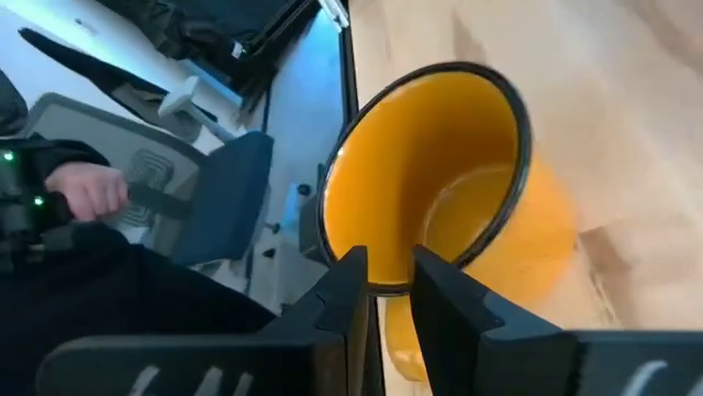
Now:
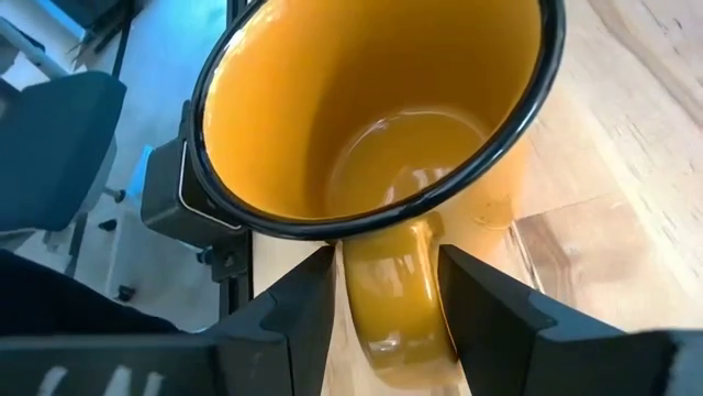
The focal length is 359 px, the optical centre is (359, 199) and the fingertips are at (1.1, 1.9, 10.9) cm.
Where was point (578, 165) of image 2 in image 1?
[637, 181]
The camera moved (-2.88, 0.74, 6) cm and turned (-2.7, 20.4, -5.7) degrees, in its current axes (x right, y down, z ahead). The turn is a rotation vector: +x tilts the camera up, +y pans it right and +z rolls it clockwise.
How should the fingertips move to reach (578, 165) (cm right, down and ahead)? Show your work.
In image 1: (637, 181)
Lens distortion: small
With the camera's turn undone = (637, 181) rotated by (2.7, -20.4, 5.7) degrees = (473, 186)
Shift in x = 473 - 578 = -105 px
Pixels from centre = 473 - 359 = 114 px
Depth = (focal length · move right - pixels from centre · move ahead) / shift = (359 · (-2.88) - 114 · 6) / (-105) = (-1033.92 - 684) / (-105) = -1717.92 / (-105) = 16.4 cm
Right of the camera = (x - centre x) · depth / focal length = (578 - 359) · 16.4 / 359 = 10.0 cm
Down from the camera = (y - centre y) · depth / focal length = (165 - 199) · 16.4 / 359 = -1.6 cm
From the fingertips = (right, down, depth) - fingertips = (10.0, -1.6, 16.4) - (1.1, 1.9, 10.9) = (8.9, -3.5, 5.5) cm
Would closing now pinch that exact spot? no
